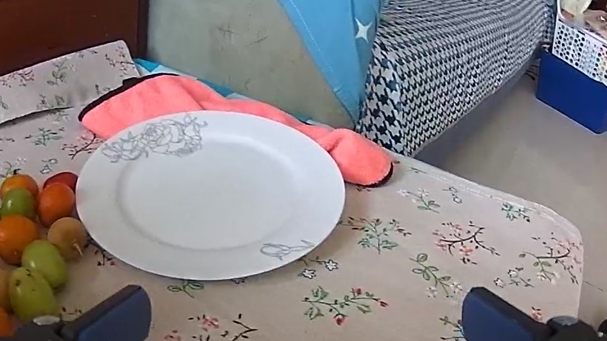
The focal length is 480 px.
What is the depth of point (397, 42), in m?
0.66
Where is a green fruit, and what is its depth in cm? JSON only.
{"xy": [43, 257], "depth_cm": 25.6}
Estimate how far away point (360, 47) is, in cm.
48.6
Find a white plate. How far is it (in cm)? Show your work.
Location: (189, 194)
Edge pixels: (76, 195), (344, 195)
Size in pixels = 344 - 76 = 268 px
Actual size ~ 20.1 cm
Distance from the camera = focal length * actual size / size in pixels = 480 * 20.1 / 268 = 36.0 cm
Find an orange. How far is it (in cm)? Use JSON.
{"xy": [15, 232], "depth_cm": 26.6}
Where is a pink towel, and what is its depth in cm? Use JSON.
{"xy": [157, 95], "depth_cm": 45.4}
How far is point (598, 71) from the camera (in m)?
1.45
